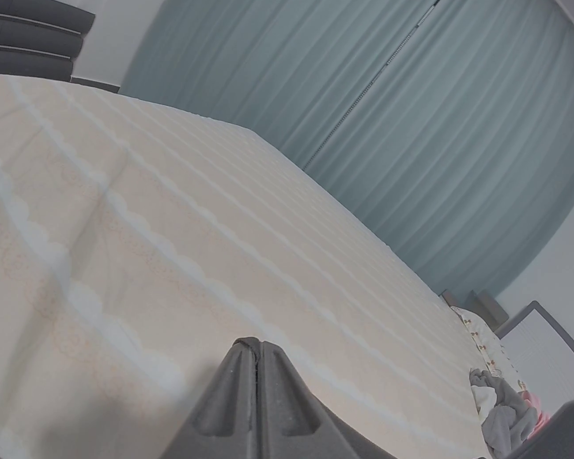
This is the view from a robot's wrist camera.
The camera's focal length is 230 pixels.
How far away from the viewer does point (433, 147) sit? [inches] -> I'd estimate 48 in.
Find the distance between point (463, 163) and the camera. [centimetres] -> Estimated at 120 cm.
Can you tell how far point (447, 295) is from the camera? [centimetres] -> Maybe 143 cm.
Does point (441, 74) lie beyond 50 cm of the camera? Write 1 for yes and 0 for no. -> 1
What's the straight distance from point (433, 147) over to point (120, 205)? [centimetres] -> It comes to 153 cm.
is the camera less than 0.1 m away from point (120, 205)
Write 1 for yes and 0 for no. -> 0
